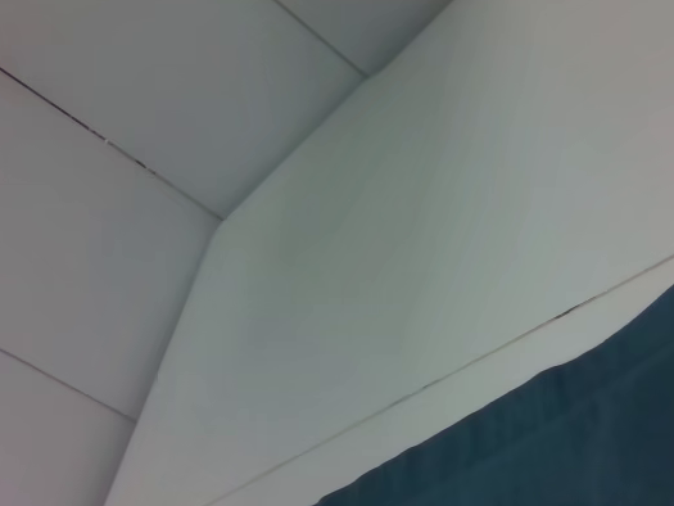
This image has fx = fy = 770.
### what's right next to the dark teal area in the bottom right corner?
A pale whitish strip.

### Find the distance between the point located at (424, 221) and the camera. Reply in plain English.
From the viewpoint of this photo, the point located at (424, 221) is 66.1 cm away.

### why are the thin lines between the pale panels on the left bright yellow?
They aren't yellow, those lines are dark grey.

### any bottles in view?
No, none visible.

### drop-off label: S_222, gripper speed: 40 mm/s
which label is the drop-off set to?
The drop-off label is S_222.

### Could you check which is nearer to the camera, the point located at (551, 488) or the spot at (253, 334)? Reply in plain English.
Of the point located at (551, 488) and the spot at (253, 334), the shallower in depth is the point located at (551, 488).

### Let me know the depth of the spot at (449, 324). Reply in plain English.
Along the camera's viewing axis, the spot at (449, 324) is 53.3 cm out.

